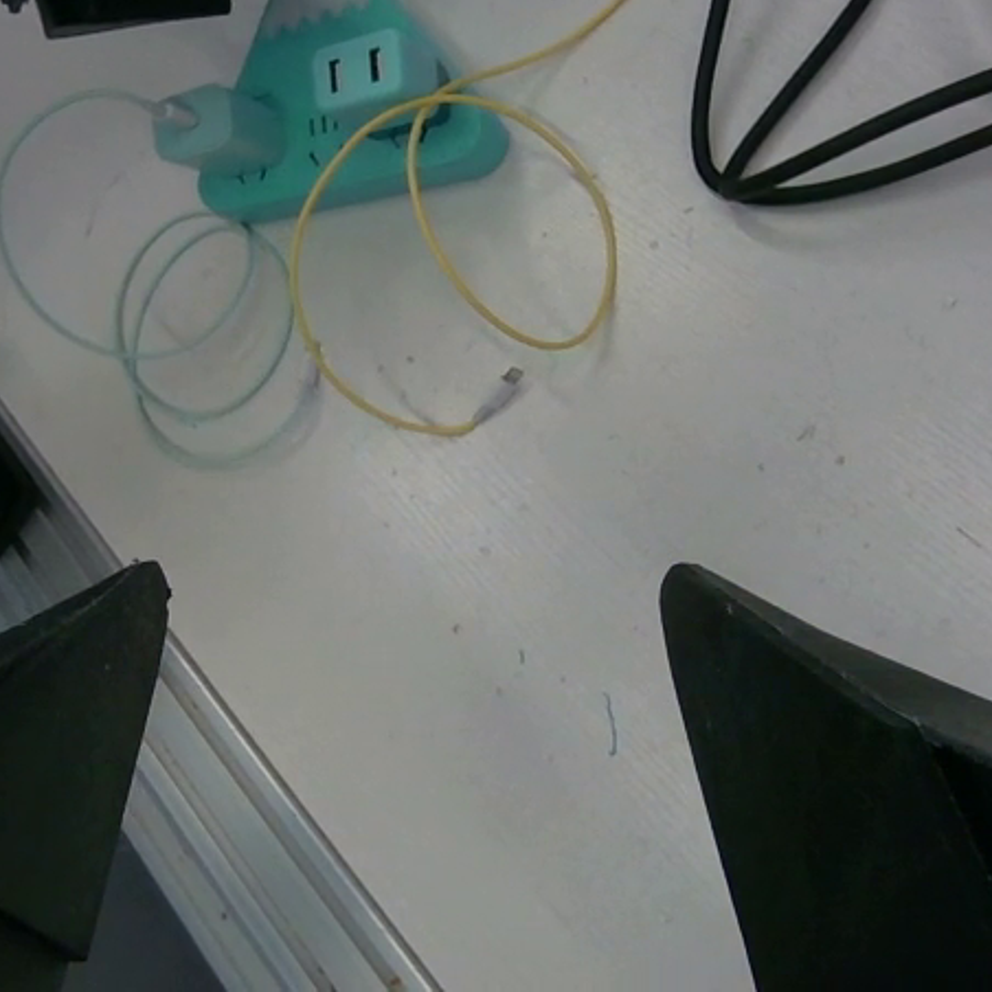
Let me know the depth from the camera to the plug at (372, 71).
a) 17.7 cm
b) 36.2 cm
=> b
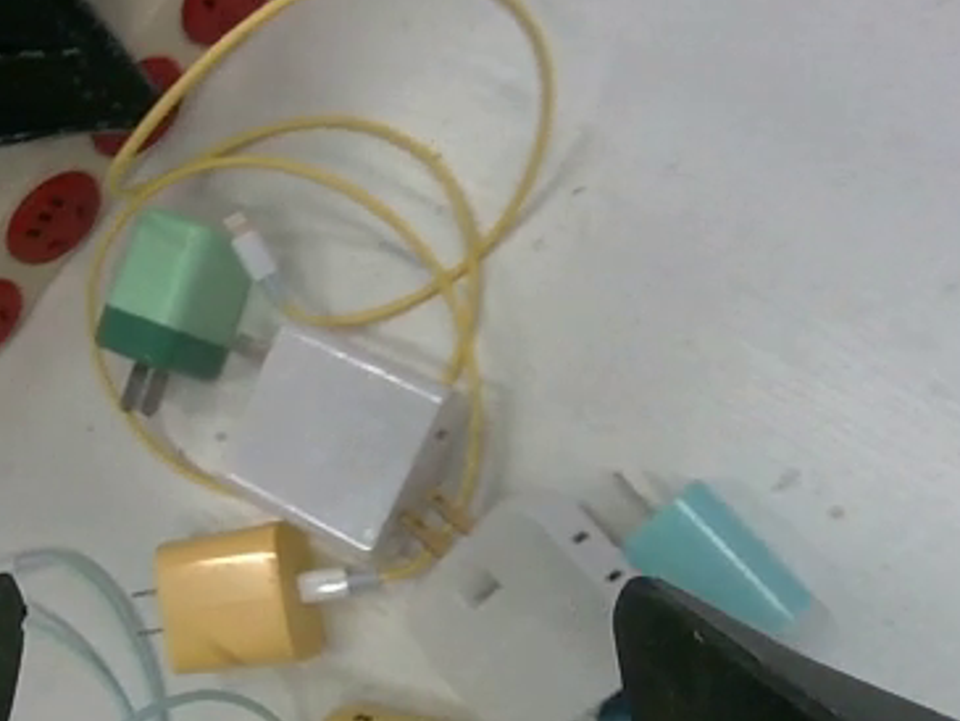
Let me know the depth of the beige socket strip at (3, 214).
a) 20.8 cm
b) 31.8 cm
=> b
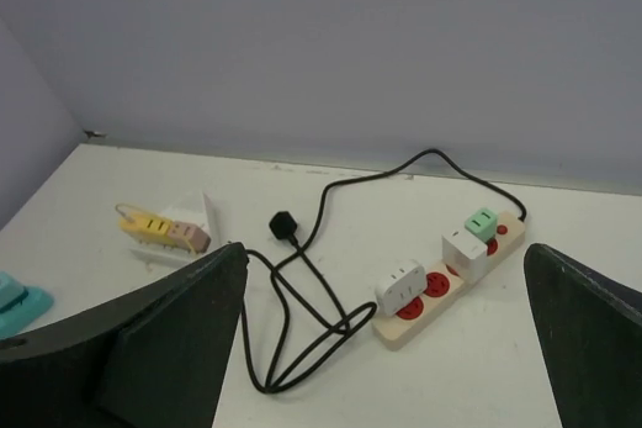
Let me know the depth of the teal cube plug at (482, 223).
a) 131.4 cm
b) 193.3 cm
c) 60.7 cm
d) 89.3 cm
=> c
